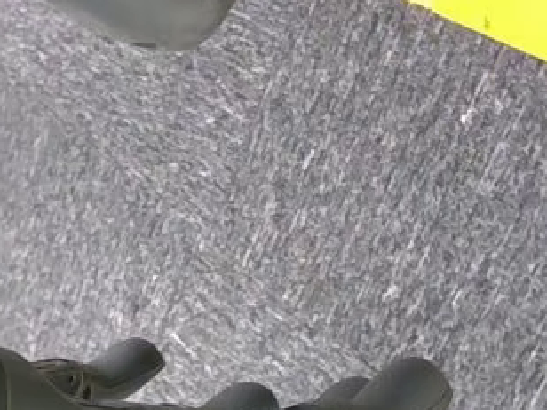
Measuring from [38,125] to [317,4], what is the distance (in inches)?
6.66

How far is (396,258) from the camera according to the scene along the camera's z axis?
1.003ft

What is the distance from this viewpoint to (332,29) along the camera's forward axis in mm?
314

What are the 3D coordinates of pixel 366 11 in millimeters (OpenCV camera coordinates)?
(37, -77, 306)

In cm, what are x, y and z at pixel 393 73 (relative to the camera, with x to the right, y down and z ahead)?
(4.6, -5.2, 30.2)

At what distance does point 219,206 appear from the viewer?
346mm

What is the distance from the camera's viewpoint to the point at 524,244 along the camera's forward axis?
11.08 inches

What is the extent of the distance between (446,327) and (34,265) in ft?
0.735

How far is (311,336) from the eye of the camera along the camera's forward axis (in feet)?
1.069

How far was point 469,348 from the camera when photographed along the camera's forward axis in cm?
29.3

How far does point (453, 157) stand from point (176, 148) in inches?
5.10

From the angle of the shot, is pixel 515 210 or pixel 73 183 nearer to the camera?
pixel 515 210

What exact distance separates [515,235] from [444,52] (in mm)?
73

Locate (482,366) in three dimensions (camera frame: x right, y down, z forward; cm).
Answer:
(7.8, 6.1, 29.1)

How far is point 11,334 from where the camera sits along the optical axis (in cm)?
41.7

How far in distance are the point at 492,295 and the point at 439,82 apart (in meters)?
0.082

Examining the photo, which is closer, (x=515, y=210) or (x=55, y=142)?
(x=515, y=210)

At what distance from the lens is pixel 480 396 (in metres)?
0.292

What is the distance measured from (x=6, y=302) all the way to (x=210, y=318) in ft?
0.450

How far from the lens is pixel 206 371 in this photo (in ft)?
1.159
